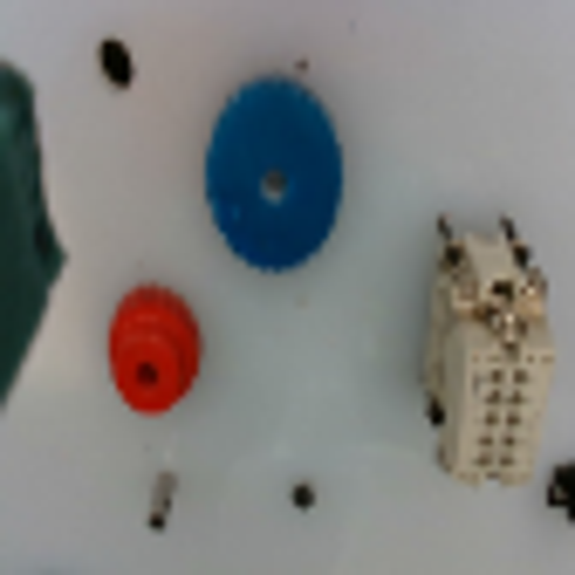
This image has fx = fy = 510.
Quick one: depth of the spot at <215, 290>?
A) 53.4cm
B) 32.9cm
B
Quick one: depth of the spot at <270, 414>?
A) 17.6cm
B) 35.3cm
C) 142.1cm
D) 70.8cm
B
Quick one: depth of the spot at <311, 414>?
A) 35.0cm
B) 52.2cm
A
Quick one: depth of the spot at <530, 147>?
A) 28.4cm
B) 47.0cm
C) 17.2cm
A
Quick one: depth of the spot at <263, 215>?
A) 58.6cm
B) 29.8cm
B
